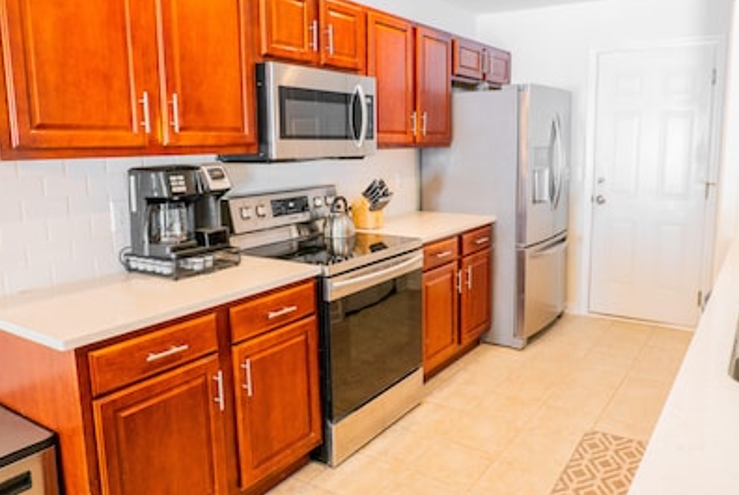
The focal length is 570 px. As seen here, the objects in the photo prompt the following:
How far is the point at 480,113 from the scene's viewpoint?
11.9ft

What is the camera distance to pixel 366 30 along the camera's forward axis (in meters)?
2.97

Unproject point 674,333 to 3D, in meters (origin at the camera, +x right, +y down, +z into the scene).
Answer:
(2.19, 0.61, 3.95)

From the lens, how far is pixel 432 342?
10.7 feet

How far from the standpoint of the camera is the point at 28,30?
1751 millimetres

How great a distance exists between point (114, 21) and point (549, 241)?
2.96 m

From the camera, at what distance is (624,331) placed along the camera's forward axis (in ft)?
13.2

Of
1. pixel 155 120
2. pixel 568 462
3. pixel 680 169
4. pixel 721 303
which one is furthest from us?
pixel 680 169

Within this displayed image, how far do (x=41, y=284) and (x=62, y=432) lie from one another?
24.2 inches

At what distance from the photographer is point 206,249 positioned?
2318 millimetres

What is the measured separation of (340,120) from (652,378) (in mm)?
2318

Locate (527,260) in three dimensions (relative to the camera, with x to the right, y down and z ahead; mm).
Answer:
(1033, 82, 3650)

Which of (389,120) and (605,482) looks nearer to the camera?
(605,482)

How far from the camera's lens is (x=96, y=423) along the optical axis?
5.66ft

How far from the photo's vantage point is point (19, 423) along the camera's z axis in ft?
6.22

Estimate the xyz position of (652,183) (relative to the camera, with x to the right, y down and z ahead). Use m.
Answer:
(2.06, -0.46, 3.97)

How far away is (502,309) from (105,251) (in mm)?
2447

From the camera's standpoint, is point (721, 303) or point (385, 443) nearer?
point (721, 303)

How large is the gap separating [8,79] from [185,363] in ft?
3.24

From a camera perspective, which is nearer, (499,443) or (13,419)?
(13,419)

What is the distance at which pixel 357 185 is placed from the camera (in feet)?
11.5

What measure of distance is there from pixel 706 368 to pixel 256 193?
2.11 m

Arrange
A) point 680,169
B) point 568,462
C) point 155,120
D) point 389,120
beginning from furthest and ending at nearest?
point 680,169 > point 389,120 > point 568,462 > point 155,120
